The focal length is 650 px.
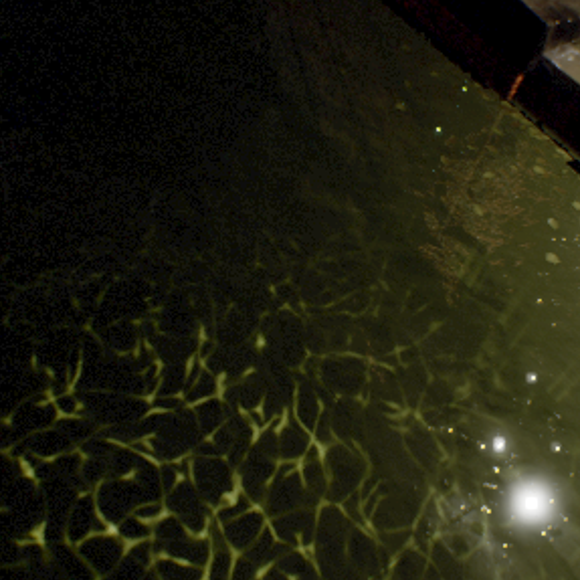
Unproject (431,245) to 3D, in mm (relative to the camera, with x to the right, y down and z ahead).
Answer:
(2297, -730, 10280)

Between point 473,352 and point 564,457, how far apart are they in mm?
1898

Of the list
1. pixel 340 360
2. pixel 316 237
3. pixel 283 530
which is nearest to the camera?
pixel 283 530

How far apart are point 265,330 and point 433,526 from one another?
3700 mm

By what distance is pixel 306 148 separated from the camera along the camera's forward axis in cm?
1200

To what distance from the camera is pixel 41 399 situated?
8.94 meters

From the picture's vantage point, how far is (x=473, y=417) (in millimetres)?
9285

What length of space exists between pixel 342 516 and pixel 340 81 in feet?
22.9

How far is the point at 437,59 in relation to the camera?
889 cm

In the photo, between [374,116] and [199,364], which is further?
[374,116]

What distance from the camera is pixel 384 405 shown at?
947cm

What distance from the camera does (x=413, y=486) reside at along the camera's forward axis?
880cm

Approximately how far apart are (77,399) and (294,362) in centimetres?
308

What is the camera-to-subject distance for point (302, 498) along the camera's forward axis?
873 cm

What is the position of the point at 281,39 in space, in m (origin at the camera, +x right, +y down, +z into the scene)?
(-0.13, -4.78, 12.10)

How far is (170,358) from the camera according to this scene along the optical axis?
31.8ft

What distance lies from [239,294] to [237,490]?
3137mm

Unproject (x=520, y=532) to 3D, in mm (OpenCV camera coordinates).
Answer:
(3042, 3167, 8499)

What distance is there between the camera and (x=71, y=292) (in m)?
10.0

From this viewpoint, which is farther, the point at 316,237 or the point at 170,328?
the point at 316,237

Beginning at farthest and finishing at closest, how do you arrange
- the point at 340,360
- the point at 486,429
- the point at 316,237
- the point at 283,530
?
the point at 316,237 → the point at 340,360 → the point at 486,429 → the point at 283,530

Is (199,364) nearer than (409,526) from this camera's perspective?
No

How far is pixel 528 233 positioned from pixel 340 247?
3266 mm
